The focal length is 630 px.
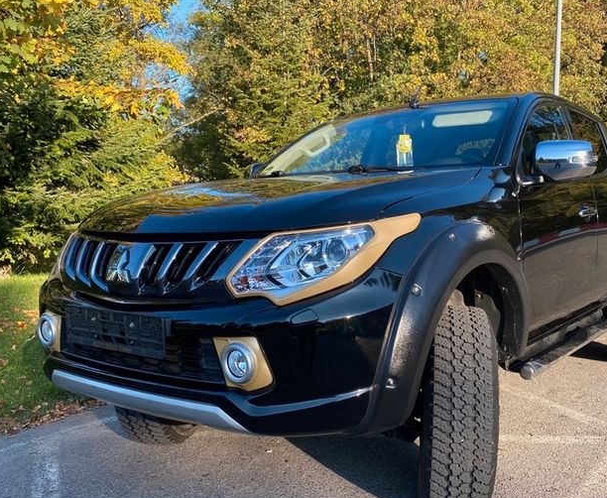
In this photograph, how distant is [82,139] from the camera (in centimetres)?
970

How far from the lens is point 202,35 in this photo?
2518cm

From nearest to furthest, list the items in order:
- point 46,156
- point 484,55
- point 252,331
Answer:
point 252,331
point 46,156
point 484,55

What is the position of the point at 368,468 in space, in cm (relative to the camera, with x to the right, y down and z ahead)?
(32, 109, 310)

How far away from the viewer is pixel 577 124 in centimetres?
414

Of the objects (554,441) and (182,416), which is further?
(554,441)

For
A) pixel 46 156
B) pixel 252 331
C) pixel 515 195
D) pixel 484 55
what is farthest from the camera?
pixel 484 55

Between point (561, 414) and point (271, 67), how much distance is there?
14966 millimetres

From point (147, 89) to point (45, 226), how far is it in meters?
2.78

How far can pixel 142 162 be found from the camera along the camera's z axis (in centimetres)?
1046

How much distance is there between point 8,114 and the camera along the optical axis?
902 cm

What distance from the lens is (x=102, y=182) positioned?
33.0 feet

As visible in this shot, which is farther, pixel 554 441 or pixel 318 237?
pixel 554 441

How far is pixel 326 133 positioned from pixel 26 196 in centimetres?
660

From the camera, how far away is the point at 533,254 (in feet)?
9.68

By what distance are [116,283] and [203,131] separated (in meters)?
22.3

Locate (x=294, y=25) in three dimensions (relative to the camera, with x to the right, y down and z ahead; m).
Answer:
(-0.26, -6.18, 17.59)

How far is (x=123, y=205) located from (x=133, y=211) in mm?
211

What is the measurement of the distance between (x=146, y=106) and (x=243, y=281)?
6.59 metres

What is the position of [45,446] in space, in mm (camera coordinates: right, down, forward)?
(-1470, 1127, 3629)

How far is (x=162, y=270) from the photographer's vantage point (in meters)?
2.30

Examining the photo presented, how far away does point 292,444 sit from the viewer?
3.41m

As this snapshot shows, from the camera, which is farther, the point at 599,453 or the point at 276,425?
the point at 599,453
